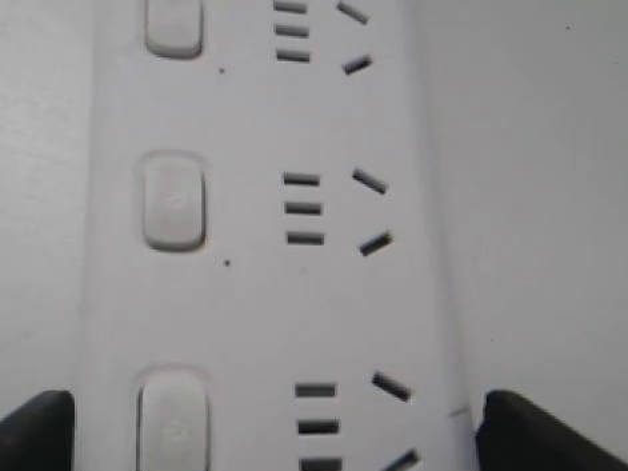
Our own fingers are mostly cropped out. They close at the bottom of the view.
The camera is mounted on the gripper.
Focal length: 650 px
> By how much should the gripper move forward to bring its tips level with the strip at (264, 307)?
7 mm
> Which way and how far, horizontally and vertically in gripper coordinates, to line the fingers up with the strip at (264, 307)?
left by 4 mm, up by 28 mm
